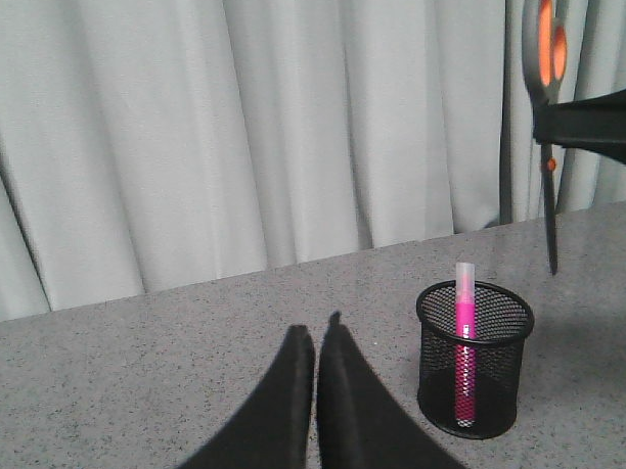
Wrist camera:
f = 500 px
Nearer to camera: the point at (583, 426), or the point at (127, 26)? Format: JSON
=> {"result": "point at (583, 426)"}
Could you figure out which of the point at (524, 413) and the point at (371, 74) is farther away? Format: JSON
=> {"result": "point at (371, 74)"}
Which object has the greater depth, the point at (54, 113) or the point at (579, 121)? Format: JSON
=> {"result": "point at (54, 113)"}
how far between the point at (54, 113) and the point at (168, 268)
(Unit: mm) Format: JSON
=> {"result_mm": 231}
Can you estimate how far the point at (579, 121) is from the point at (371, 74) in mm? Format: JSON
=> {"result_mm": 342}
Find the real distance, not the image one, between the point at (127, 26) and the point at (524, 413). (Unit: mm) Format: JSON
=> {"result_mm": 538}
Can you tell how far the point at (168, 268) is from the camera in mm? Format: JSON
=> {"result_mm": 658}
